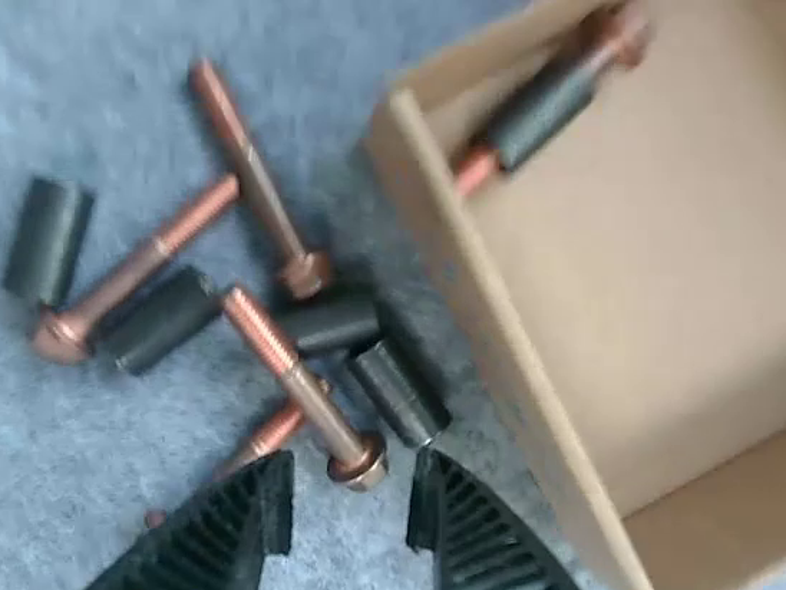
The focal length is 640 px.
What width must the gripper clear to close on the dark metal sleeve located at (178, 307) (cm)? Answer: 1.6 cm
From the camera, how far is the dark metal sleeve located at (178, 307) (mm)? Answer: 184 mm
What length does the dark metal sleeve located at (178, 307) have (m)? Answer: 0.035 m
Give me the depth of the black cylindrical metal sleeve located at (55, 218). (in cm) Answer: 17.9 cm
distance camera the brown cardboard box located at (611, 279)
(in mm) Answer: 207 mm
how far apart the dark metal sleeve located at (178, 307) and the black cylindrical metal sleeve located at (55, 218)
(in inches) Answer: 1.6 in
